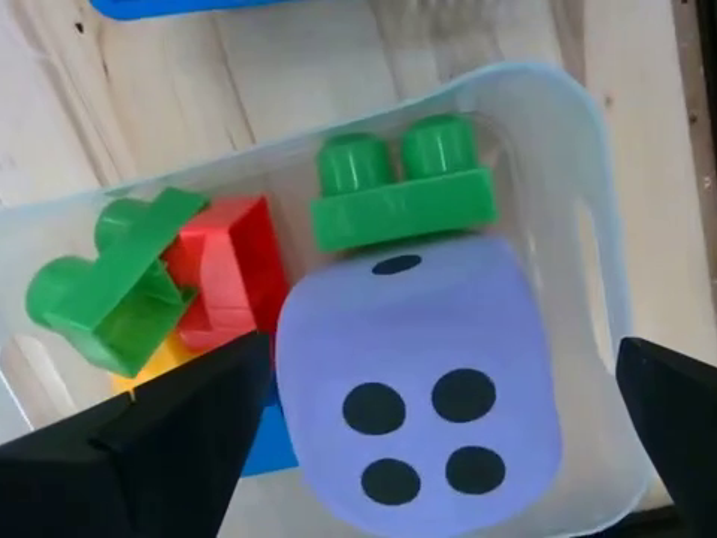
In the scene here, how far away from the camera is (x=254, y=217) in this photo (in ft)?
0.601

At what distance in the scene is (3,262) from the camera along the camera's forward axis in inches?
9.20

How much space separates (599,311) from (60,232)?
0.788 feet

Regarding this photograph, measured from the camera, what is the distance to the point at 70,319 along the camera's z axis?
15.4cm

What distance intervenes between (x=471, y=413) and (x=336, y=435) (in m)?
0.036

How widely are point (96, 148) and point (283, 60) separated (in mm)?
88

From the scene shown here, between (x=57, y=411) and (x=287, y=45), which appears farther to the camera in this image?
(x=57, y=411)

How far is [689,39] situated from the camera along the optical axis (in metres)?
0.168

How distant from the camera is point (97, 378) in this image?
24.6 cm

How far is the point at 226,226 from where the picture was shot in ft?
0.543

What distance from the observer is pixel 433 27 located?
7.09 inches

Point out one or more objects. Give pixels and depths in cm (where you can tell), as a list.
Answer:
- purple dotted dice cube (423, 381): 12.3 cm
- clear plastic tray (580, 165)

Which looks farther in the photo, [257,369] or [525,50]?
[525,50]

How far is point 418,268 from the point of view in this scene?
0.131 m

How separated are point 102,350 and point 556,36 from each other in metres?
0.191

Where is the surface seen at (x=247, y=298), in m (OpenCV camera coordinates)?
(-0.037, 0.010, 0.168)

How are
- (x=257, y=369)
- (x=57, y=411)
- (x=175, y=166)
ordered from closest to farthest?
(x=257, y=369) → (x=175, y=166) → (x=57, y=411)

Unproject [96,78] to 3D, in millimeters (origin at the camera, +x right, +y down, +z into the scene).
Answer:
(-105, -77, 204)
